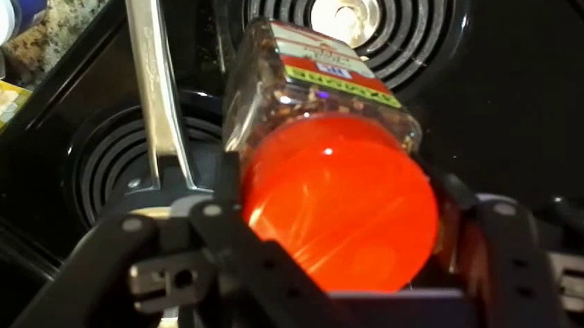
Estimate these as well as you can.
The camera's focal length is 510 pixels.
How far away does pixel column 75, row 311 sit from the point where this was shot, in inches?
Roughly 3.4 in from the viewpoint.

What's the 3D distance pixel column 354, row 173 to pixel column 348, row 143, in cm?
Close to 0.9 cm.

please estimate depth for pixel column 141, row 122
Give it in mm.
That's 433 mm.

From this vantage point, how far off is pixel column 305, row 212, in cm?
Approximately 14.9 cm.

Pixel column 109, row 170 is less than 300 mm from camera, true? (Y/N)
N

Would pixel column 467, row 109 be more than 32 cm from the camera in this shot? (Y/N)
Y

